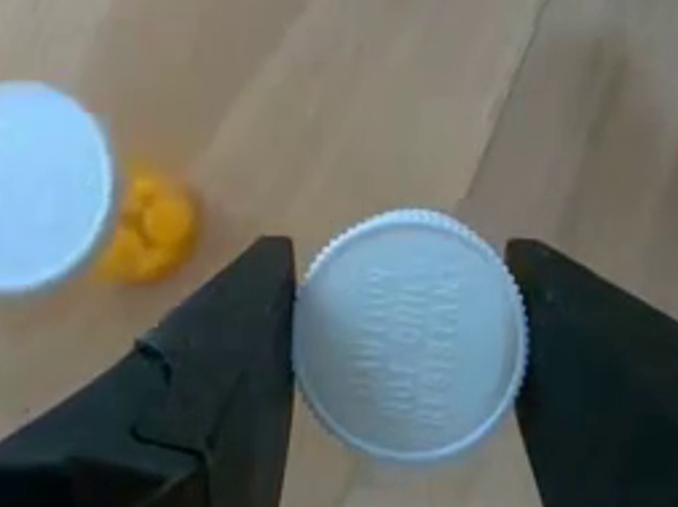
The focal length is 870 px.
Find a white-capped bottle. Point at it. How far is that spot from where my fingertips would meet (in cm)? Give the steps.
Where the fingertips would meet: pixel (416, 282), depth ≈ 11.0 cm
White-capped bottle: pixel (408, 331), depth ≈ 9.3 cm
Ahead = object depth - fingertip depth = 9.3 - 11.0 = -1.7 cm
Right of the fingertips ≈ -0.2 cm
Down from the fingertips ≈ 0.2 cm
Total distance = sqrt(ahead^2 + right^2 + down^2) = sqrt((-1.7)^2 + (-0.2)^2 + 0.2^2) = 1.7 cm
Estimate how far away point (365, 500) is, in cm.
29.6
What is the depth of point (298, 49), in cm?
17.2
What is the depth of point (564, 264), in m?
0.098
